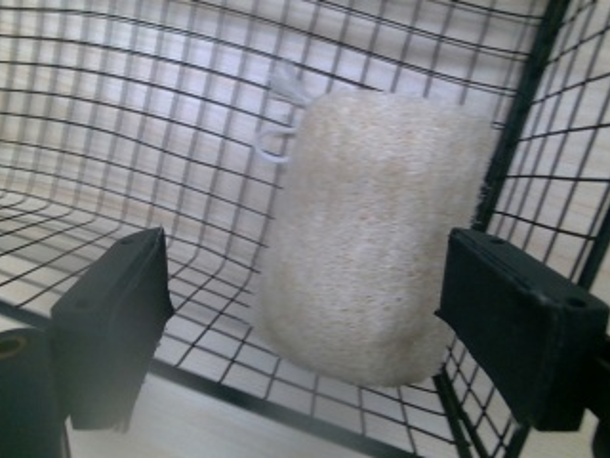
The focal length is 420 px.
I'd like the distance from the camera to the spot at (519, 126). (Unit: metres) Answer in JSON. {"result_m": 0.162}
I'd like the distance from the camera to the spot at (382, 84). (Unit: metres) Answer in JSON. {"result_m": 0.167}
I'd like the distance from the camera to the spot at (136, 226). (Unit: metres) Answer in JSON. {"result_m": 0.190}
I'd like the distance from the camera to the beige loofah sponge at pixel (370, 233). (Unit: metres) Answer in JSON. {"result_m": 0.111}
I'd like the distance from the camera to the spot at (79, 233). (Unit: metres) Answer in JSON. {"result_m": 0.194}
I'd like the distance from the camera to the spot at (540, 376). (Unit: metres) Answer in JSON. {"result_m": 0.069}
